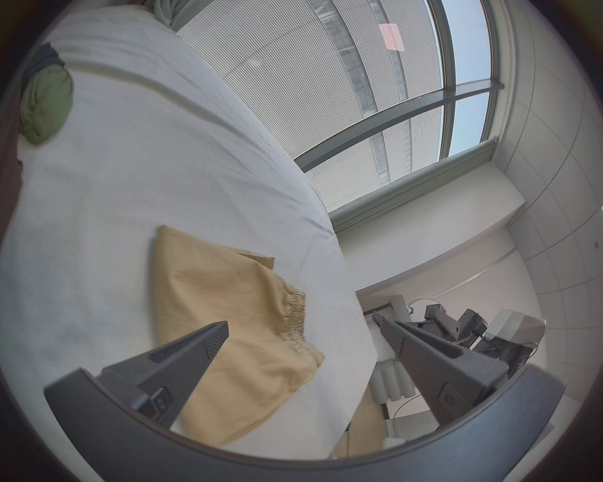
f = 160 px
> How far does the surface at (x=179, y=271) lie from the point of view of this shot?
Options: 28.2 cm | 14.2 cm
14.2 cm
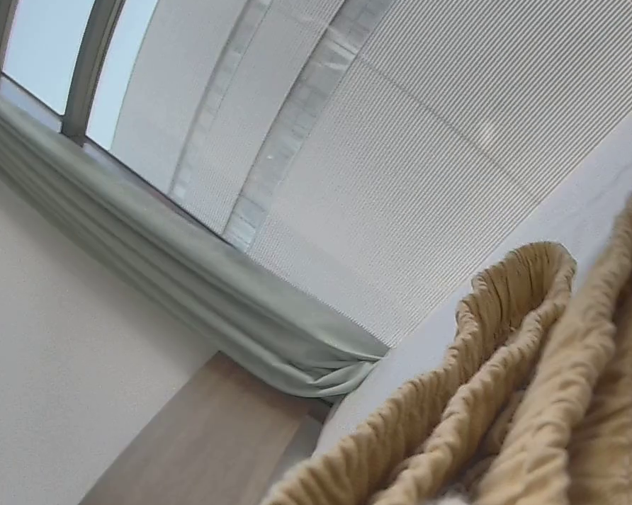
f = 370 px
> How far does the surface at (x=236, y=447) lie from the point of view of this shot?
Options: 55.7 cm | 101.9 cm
101.9 cm
